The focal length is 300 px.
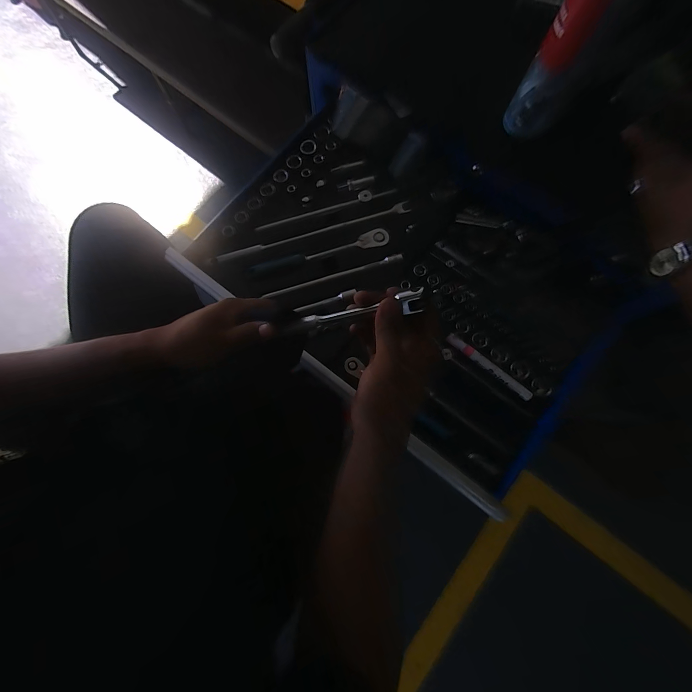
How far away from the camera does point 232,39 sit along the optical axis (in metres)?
1.117

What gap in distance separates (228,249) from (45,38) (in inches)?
94.50

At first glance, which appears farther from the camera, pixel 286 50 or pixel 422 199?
pixel 286 50

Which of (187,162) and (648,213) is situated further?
(187,162)

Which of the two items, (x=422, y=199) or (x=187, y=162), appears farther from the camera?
(x=187, y=162)

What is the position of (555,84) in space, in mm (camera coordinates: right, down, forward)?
(252, -315, 364)

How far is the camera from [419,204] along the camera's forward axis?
0.506m

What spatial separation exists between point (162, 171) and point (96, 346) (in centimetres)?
173.0

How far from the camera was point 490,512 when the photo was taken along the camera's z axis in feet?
1.292

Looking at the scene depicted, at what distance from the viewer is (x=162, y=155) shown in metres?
1.562

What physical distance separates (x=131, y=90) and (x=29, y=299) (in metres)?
1.217

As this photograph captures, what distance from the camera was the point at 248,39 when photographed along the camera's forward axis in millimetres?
1107

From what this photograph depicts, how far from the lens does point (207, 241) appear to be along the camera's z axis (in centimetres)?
49.3

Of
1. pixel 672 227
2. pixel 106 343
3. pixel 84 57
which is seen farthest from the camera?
pixel 84 57

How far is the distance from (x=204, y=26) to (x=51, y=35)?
1301mm

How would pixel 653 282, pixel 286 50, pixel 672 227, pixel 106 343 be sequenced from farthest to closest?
pixel 286 50 > pixel 653 282 > pixel 672 227 > pixel 106 343

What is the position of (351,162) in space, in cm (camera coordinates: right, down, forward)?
(1.0, -31.5, 51.9)

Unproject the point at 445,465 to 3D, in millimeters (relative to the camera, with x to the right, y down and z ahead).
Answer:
(134, 162, 408)

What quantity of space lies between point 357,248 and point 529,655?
53.1 centimetres

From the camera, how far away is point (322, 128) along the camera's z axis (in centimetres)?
52.4

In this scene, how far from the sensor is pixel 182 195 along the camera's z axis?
5.184ft

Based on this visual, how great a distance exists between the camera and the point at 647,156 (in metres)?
0.360

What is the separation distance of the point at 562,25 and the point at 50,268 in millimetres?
1936
